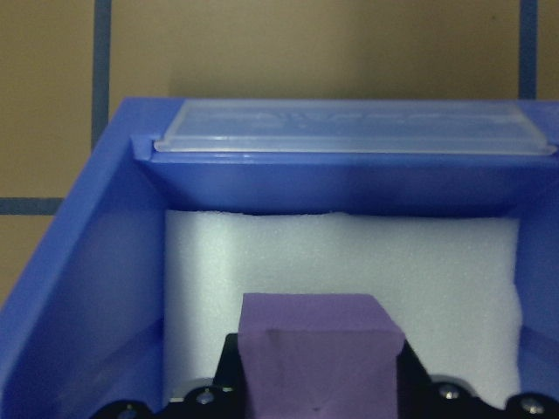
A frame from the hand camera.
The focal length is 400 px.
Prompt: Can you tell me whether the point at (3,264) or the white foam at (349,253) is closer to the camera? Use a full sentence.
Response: For the point at (3,264) versus the white foam at (349,253), closer to the camera is the white foam at (349,253).

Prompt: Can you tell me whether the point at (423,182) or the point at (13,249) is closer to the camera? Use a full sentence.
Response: For the point at (423,182) versus the point at (13,249), closer to the camera is the point at (423,182).

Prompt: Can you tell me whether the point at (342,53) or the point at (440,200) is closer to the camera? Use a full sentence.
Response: For the point at (342,53) versus the point at (440,200), closer to the camera is the point at (440,200).

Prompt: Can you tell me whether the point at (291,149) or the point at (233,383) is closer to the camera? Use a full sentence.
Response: For the point at (291,149) versus the point at (233,383), closer to the camera is the point at (233,383).

